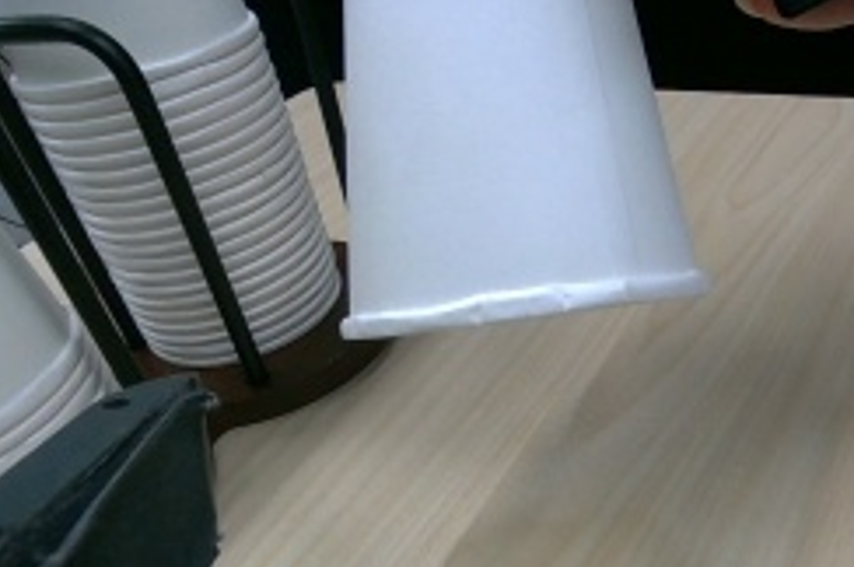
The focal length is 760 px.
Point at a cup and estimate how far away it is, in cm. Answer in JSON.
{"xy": [512, 124], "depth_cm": 13.0}
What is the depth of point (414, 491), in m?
0.218
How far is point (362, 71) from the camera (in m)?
0.141
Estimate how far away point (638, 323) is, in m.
0.264
